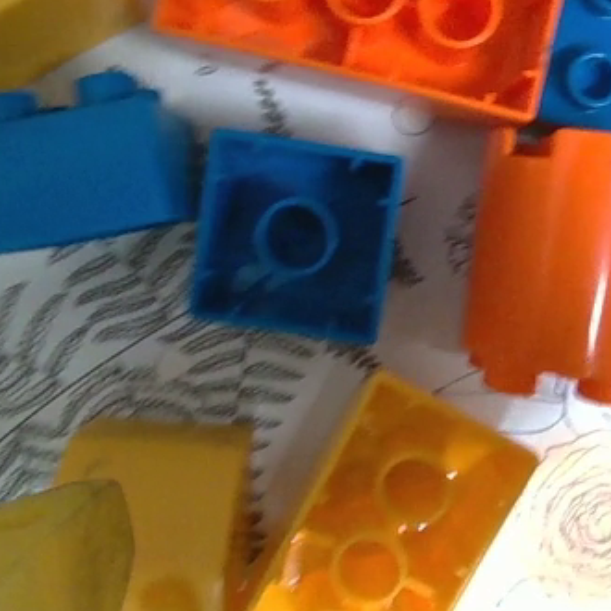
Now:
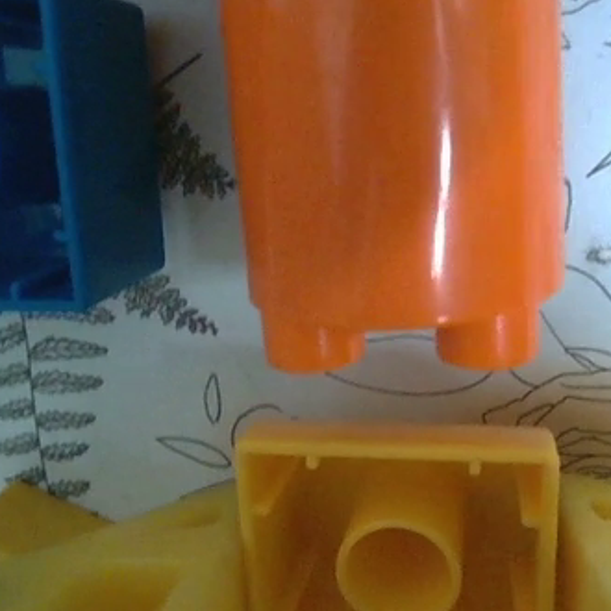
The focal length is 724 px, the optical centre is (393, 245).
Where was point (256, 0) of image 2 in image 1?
[530, 200]
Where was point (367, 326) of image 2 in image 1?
[559, 374]
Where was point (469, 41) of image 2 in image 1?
out of view
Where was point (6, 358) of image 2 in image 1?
[225, 370]
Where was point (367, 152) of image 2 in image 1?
[577, 286]
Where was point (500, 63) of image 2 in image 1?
out of view
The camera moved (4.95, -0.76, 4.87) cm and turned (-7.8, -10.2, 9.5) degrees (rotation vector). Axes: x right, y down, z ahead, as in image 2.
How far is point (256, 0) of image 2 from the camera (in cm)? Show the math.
Same point in image 1: (530, 200)
Lens distortion: small
Without the rotation = (530, 200) rotated by (7.8, 10.2, -9.5) degrees = (655, 60)
Disparity in x = 655 − 256 = 399 px
Pixels from centre = 655 − 393 = 262 px
Depth = (focal length × move right − pixels from centre × move ahead) ÷ disparity = (724 × 4.95 − 262 × 4.87) ÷ 399 = (3583.8 − 1275.94) ÷ 399 = 2307.86 ÷ 399 = 5.8 cm
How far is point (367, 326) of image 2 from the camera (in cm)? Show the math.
Same point in image 1: (559, 374)
Lens distortion: small
Without the rotation = (559, 374) rotated by (7.8, 10.2, -9.5) degrees = (711, 238)
Disparity in x = 711 − 367 = 344 px
Pixels from centre = 711 − 393 = 318 px
Depth = (focal length × move right − pixels from centre × move ahead) ÷ disparity = (724 × 4.95 − 318 × 4.87) ÷ 344 = (3583.8 − 1548.66) ÷ 344 = 2035.14 ÷ 344 = 5.9 cm
